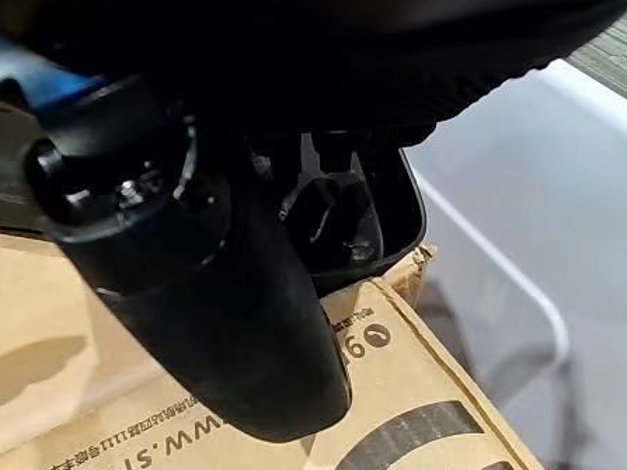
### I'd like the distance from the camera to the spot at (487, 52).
5.4cm

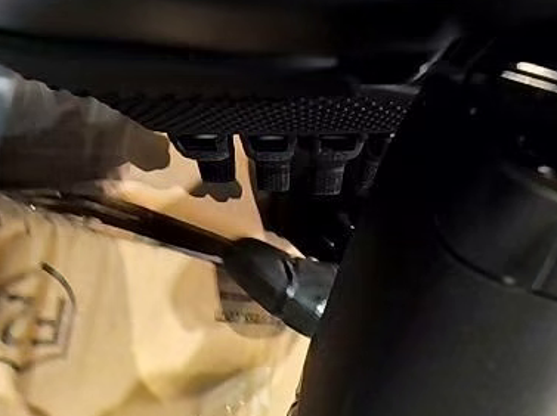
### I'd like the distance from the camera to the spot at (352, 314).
6.1cm

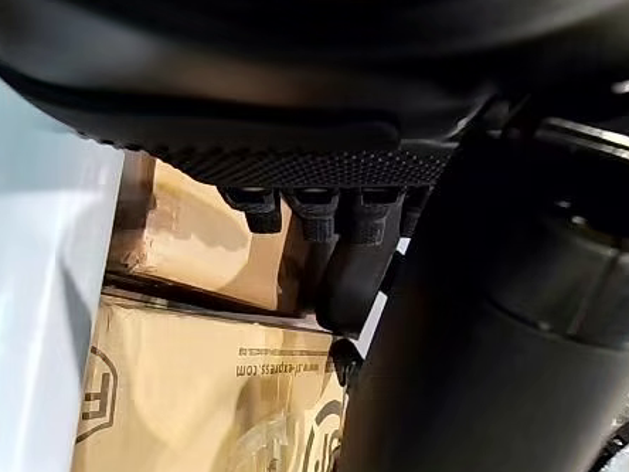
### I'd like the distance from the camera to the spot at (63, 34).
5.5cm

